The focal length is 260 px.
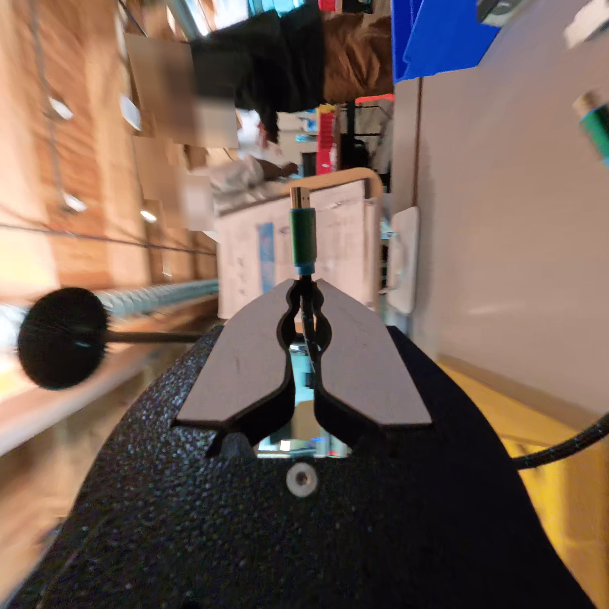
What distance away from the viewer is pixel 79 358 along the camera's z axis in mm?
1018

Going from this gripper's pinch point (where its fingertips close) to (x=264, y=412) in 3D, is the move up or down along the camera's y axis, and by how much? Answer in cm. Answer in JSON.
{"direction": "down", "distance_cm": 3.9}

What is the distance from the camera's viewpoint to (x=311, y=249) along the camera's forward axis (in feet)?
0.422

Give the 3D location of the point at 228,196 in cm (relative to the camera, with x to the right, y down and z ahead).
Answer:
(-38.5, -54.7, 129.9)

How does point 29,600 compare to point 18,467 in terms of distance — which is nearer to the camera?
point 29,600

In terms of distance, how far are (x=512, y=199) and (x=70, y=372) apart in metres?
1.392

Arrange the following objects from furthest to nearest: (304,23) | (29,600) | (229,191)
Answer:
(229,191) → (304,23) → (29,600)

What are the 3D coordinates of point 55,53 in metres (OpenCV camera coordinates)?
(-2.460, -2.482, 2.529)

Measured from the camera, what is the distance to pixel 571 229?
8.33 inches

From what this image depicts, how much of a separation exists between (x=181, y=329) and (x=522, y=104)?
13.333ft

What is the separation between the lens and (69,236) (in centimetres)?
259.3

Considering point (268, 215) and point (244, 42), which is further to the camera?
point (244, 42)

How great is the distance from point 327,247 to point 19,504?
136.95 inches

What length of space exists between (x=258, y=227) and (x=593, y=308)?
0.585m

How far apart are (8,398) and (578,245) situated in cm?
266.8

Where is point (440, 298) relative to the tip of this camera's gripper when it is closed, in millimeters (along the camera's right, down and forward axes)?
(229, 1, 285)

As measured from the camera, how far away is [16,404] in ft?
5.367

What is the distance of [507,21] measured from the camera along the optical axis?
27.9 cm

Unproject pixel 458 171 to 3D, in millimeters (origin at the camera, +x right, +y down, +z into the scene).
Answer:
(225, -194, 374)

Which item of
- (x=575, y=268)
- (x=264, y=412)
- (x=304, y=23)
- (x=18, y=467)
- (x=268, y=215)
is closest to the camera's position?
(x=264, y=412)

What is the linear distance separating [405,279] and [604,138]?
0.404 m

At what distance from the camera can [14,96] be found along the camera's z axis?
6.203 feet

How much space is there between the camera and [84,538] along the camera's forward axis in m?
0.044

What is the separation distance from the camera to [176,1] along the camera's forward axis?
3.346m

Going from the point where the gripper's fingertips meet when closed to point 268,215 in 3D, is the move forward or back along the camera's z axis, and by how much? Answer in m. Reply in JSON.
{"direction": "forward", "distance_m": 0.468}

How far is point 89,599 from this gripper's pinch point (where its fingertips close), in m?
0.123

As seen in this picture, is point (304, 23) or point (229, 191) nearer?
point (304, 23)
